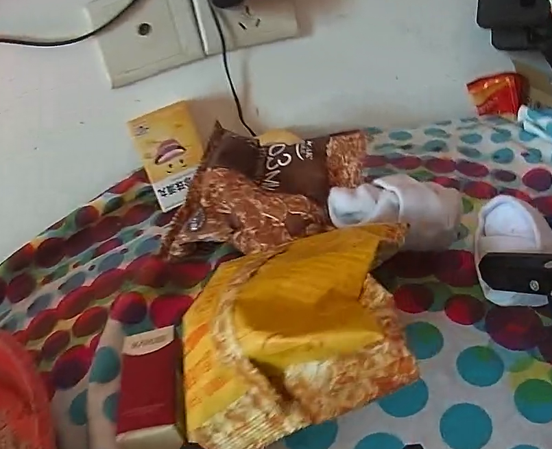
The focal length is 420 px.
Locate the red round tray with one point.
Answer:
(21,386)

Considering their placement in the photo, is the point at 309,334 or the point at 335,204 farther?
the point at 335,204

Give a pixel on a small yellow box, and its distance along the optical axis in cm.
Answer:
(169, 152), 34.0 cm

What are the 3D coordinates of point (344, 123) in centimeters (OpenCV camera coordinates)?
(6.7, -10.4, 41.7)

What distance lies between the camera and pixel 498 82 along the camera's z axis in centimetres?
41.4

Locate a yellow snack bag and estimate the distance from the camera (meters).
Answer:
(302, 331), 0.121 meters

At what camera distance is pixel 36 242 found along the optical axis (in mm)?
321

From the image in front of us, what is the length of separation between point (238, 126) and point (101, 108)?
127 millimetres

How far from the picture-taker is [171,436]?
6.05 inches

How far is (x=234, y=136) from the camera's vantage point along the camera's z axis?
11.34 inches

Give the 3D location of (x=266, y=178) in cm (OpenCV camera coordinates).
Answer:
(-0.6, -2.9, 26.4)

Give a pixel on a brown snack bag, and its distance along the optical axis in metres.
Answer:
(252, 195), 0.238 metres

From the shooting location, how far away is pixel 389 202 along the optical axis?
8.23 inches

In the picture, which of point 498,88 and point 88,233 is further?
point 498,88

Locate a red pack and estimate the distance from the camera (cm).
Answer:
(145,386), 17.1 cm

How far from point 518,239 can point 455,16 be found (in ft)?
1.035

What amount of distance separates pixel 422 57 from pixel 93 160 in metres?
0.334

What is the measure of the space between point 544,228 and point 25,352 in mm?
283

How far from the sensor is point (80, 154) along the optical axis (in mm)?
356

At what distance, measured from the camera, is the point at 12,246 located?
1.210 feet

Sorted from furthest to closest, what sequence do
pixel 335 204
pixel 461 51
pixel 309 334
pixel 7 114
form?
1. pixel 461 51
2. pixel 7 114
3. pixel 335 204
4. pixel 309 334

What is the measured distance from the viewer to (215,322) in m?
0.139
